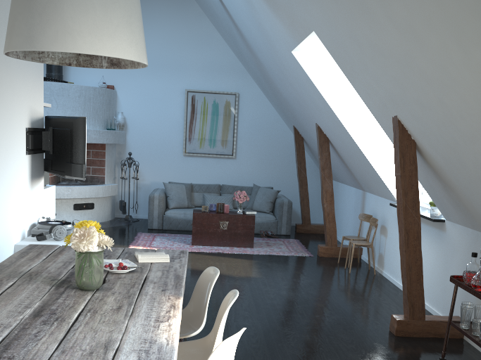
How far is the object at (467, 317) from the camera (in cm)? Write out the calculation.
Endpoints: (467, 301), (464, 329)
Actual size ≈ 19.7 cm
Apparent size = √((467 - 464)² + (329 - 301)²) = 28 px
Focal length ≈ 620 px
Depth = focal length · actual size / apparent size = 620 · 19.7 / 28 = 436.2 cm
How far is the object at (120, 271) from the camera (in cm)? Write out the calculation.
Endpoints: (103, 267), (136, 267)
Actual size ≈ 19.8 cm
Apparent size = 136 - 103 = 33 px
Depth = focal length · actual size / apparent size = 620 · 19.8 / 33 = 372.0 cm
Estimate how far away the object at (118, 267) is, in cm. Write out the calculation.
Endpoints: (103, 266), (128, 266)
Actual size ≈ 14.5 cm
Apparent size = 128 - 103 = 25 px
Depth = focal length · actual size / apparent size = 620 · 14.5 / 25 = 359.6 cm
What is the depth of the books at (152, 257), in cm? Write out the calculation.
Endpoints: (135, 257), (169, 256)
Actual size ≈ 22.5 cm
Apparent size = √((169 - 135)² + (257 - 256)²) = 34 px
Depth = focal length · actual size / apparent size = 620 · 22.5 / 34 = 410.3 cm
